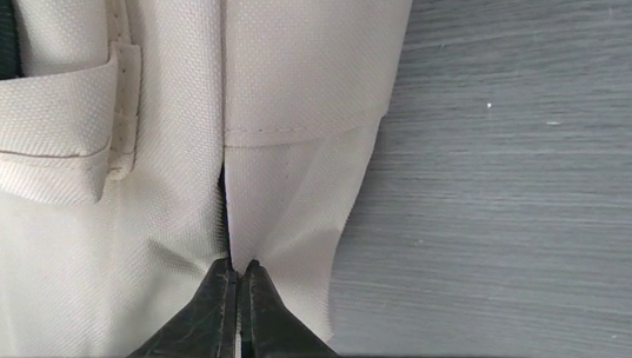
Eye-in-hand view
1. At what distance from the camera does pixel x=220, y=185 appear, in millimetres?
143
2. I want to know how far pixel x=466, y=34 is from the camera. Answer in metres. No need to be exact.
0.18
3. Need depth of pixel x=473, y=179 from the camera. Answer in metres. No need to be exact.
0.21
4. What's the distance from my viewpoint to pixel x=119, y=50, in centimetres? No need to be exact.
14
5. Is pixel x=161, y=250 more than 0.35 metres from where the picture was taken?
no
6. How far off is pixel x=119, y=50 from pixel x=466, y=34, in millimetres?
114
